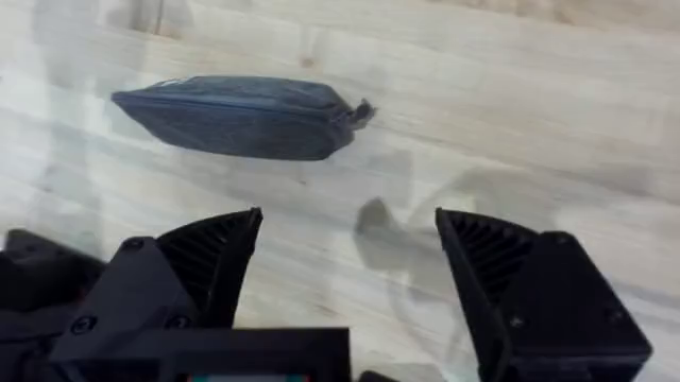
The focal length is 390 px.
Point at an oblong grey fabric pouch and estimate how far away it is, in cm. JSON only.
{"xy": [260, 117], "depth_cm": 34.8}
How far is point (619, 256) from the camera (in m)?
0.353
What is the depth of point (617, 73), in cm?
35.0
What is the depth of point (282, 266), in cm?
43.4
